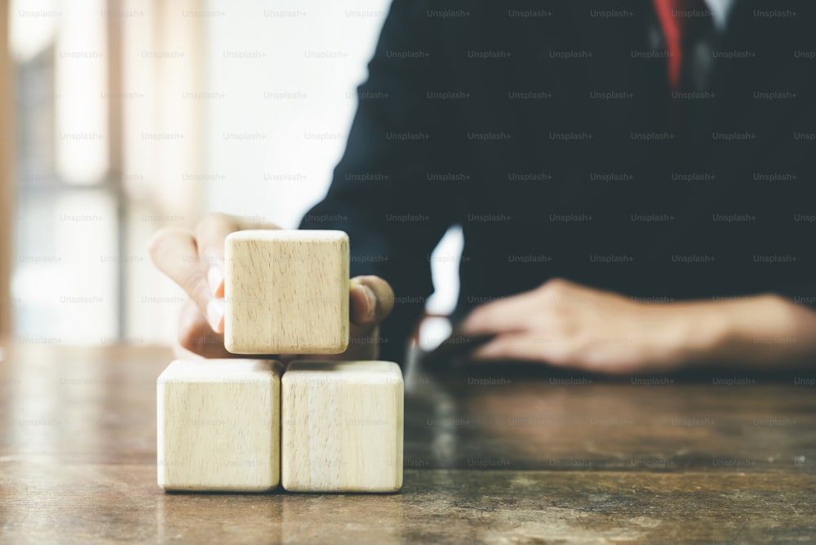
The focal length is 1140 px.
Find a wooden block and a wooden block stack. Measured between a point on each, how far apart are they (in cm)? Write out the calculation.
Wooden block: at (219, 426), depth ≈ 41.3 cm
Wooden block stack: at (275, 399), depth ≈ 41.4 cm
Difference across the image ≈ 2.2 cm
Depth difference = 41.4 - 41.3 = 0.1 cm
Straight-line distance = sqrt(difference across the image^2 + depth difference^2) = sqrt(2.2^2 + 0.1^2) = 2.2 cm
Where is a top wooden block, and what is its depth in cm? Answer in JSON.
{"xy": [287, 292], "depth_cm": 41.4}
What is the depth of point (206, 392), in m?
0.412
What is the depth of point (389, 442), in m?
0.413
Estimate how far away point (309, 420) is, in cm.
41.4
